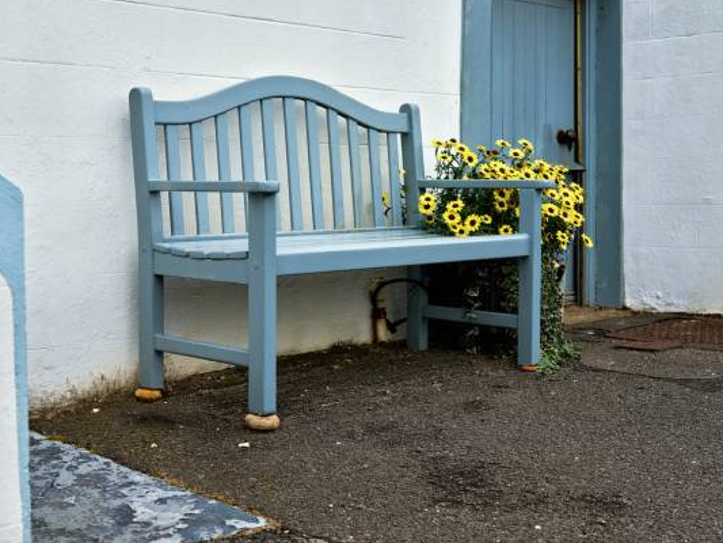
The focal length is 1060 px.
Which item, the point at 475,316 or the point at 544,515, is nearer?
the point at 544,515

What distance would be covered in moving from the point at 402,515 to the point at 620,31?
4.44 meters

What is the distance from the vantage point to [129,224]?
401cm

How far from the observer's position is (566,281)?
21.2 ft

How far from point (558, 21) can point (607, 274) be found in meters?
1.55

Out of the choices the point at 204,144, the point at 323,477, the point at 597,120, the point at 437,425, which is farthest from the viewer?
the point at 597,120

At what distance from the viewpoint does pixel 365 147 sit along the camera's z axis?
4957mm

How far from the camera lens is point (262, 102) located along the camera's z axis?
4345 millimetres

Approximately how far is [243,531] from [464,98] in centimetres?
330

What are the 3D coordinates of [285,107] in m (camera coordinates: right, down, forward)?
(-0.32, -0.68, 4.42)

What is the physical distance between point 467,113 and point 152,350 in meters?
2.23

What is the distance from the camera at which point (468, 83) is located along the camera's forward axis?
5.38 metres

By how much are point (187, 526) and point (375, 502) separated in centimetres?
51

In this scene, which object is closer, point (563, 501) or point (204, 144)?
point (563, 501)

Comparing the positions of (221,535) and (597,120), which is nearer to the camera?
(221,535)

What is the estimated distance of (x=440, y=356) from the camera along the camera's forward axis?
4.85 m

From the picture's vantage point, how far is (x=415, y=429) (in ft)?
11.8

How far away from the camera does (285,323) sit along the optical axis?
15.3 ft

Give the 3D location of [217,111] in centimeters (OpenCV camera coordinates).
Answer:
(-56, -62, 416)

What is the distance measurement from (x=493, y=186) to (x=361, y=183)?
2.10 feet

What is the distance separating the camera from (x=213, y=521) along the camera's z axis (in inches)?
102

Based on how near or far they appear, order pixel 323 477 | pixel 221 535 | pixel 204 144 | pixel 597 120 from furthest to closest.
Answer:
1. pixel 597 120
2. pixel 204 144
3. pixel 323 477
4. pixel 221 535

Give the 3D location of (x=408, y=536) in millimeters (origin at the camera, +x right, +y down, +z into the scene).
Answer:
(113, 632, 2540)
